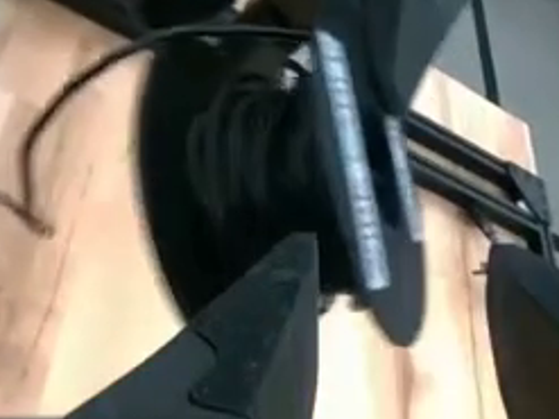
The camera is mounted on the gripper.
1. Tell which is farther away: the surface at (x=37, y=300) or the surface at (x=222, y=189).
The surface at (x=37, y=300).
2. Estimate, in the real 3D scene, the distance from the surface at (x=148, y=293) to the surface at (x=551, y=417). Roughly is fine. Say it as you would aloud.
Forty-two centimetres.
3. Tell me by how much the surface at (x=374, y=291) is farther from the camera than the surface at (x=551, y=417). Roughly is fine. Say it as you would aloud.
Six centimetres.
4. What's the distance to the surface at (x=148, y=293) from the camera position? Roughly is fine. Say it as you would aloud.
Forty-eight centimetres.
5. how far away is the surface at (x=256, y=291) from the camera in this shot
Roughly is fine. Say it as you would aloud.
Nine centimetres.
